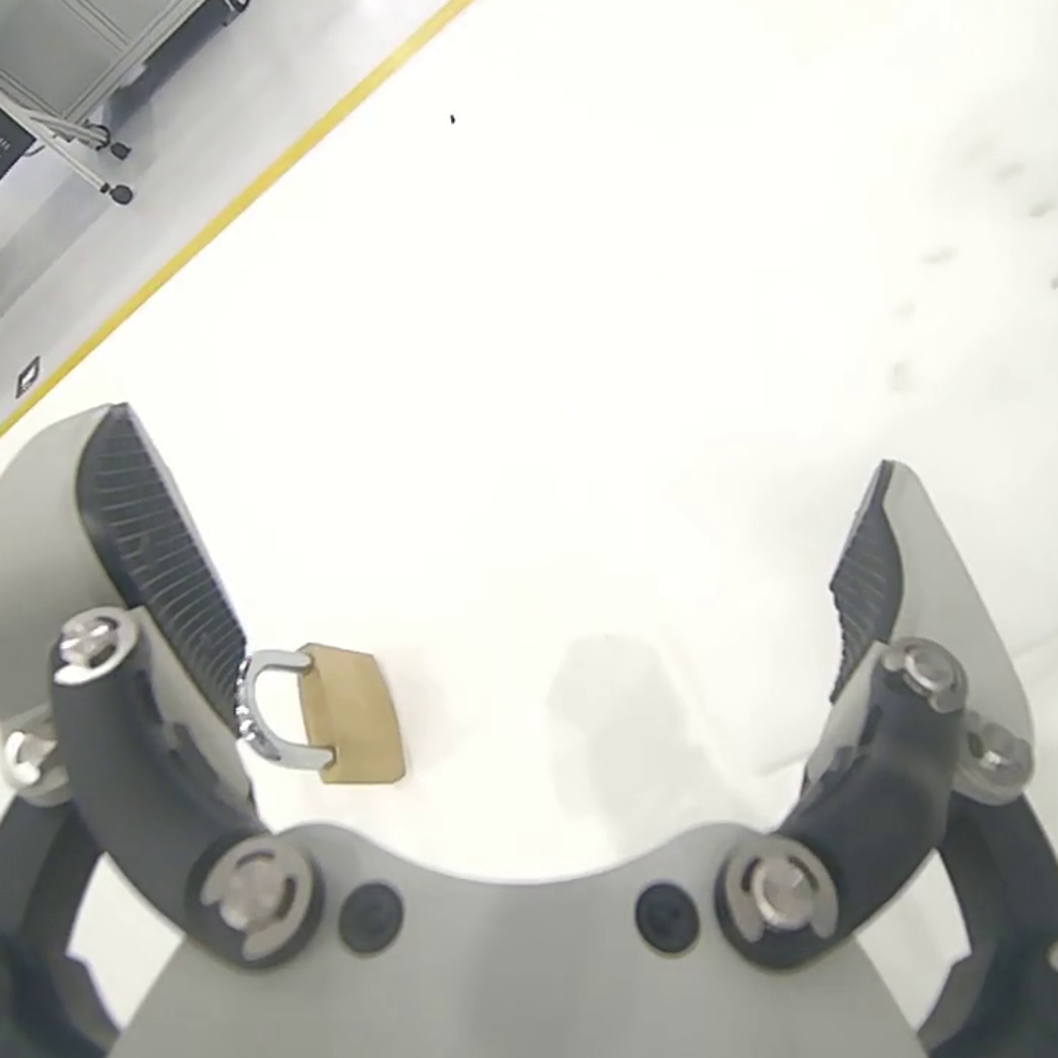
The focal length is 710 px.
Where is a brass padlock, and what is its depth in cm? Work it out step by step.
Location: (350, 720)
Edge pixels: (321, 645), (321, 776)
Span in the image = 776 - 645 = 131 px
Physical span ≈ 4.0 cm
Distance = focal length * physical span / span in the image = 710 * 4.0 / 131 = 21.7 cm
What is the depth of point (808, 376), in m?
0.22
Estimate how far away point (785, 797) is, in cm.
18.2
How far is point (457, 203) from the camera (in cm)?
33.0
